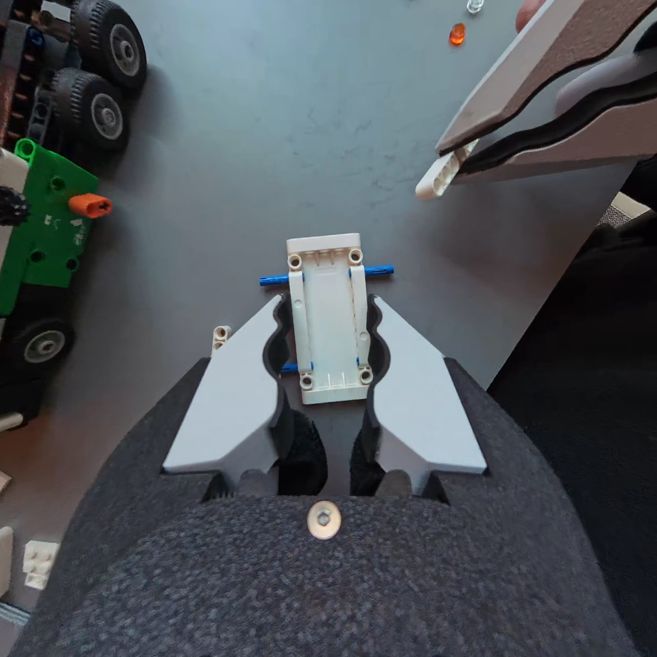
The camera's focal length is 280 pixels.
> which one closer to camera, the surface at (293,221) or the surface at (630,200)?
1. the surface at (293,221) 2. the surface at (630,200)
1.
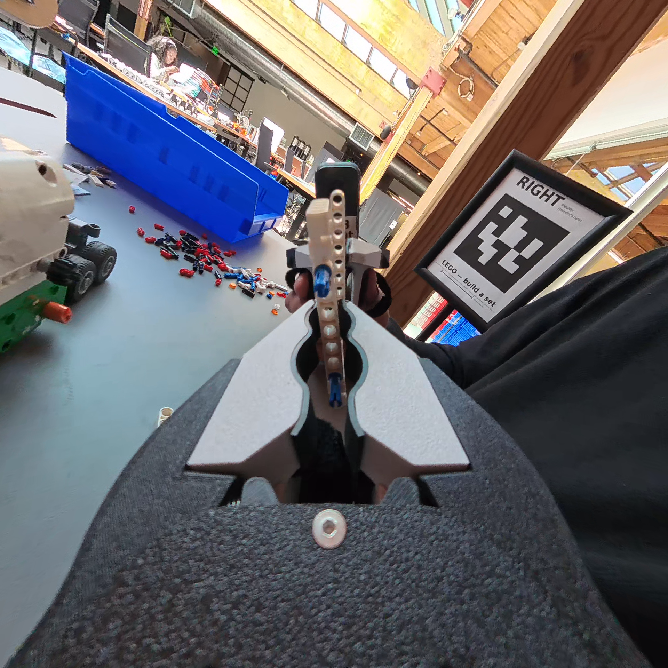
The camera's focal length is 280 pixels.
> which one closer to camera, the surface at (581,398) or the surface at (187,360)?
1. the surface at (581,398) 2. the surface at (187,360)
2.
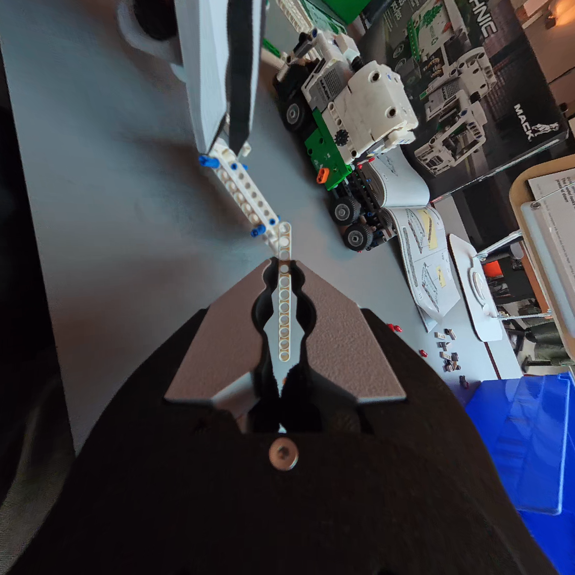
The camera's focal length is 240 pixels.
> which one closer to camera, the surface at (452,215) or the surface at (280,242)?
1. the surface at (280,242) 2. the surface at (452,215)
1.
